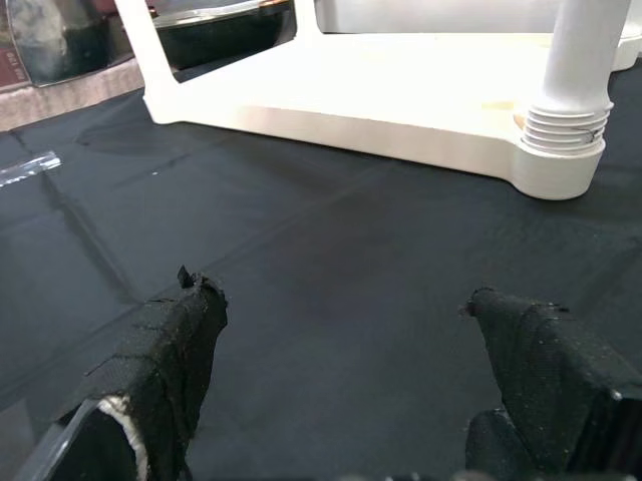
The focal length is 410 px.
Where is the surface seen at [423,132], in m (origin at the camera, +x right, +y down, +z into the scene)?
(0.078, -0.087, 0.328)

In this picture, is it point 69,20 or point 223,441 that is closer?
point 223,441

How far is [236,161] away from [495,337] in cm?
33.5

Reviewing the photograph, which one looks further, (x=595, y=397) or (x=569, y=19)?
(x=569, y=19)

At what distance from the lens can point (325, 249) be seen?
0.26 metres

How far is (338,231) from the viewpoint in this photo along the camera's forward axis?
276 mm

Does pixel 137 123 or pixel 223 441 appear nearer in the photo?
pixel 223 441

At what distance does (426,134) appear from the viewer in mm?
327

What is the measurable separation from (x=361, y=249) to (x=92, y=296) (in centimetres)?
17.0

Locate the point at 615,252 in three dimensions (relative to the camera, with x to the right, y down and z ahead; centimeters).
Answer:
(15.9, 0.6, 22.5)

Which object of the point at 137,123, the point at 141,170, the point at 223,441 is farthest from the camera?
the point at 137,123

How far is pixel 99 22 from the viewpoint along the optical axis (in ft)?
2.93

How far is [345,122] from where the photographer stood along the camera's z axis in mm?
370

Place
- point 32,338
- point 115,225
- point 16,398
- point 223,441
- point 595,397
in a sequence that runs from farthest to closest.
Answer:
point 115,225
point 32,338
point 16,398
point 223,441
point 595,397

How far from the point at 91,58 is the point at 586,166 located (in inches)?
38.99

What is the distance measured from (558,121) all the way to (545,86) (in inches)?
0.91

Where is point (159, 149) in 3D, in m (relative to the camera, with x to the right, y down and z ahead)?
(-0.179, -0.099, 0.440)

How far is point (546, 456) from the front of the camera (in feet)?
0.25

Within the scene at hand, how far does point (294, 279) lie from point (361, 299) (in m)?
0.04

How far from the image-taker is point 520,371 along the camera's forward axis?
0.09 meters

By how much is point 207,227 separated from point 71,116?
0.45 m

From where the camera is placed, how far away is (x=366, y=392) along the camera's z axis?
17.6cm

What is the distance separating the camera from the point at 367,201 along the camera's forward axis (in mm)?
302
